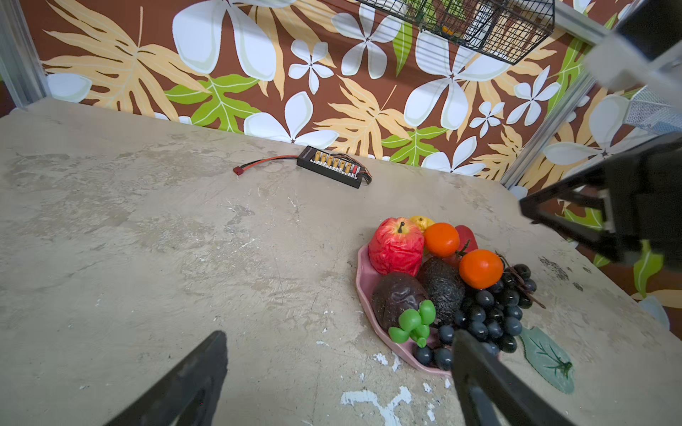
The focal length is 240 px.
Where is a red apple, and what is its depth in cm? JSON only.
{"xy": [396, 244], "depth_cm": 28.8}
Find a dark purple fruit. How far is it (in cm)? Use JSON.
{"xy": [484, 296], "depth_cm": 26.9}
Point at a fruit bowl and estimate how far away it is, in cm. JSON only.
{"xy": [368, 277], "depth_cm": 31.2}
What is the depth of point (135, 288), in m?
0.236
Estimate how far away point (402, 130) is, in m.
0.648
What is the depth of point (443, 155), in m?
0.724
